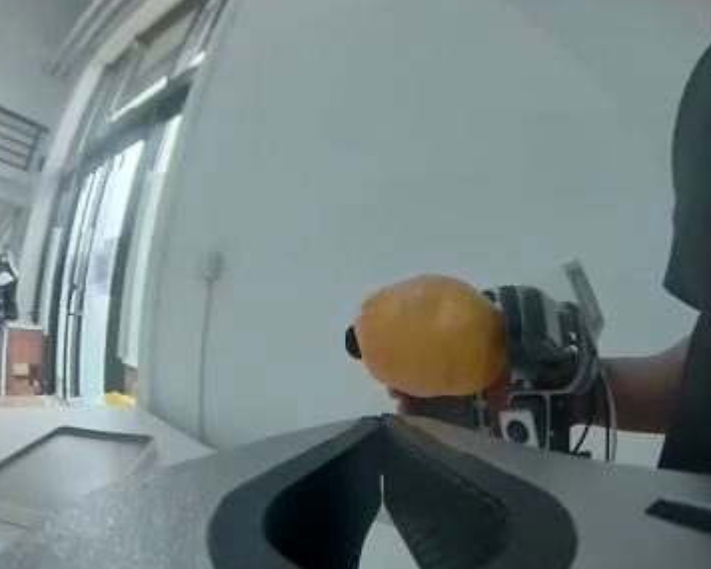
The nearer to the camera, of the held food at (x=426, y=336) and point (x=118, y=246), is the held food at (x=426, y=336).
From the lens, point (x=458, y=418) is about 0.7 feet away.
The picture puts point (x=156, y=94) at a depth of 6.7 feet.
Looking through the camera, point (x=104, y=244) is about 6.8 feet away.
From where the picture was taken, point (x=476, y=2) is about 2.2 feet away.
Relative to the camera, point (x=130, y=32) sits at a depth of 10.2 feet.
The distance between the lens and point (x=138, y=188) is 6.3 feet.
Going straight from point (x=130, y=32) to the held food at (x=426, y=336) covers 19.7 feet.
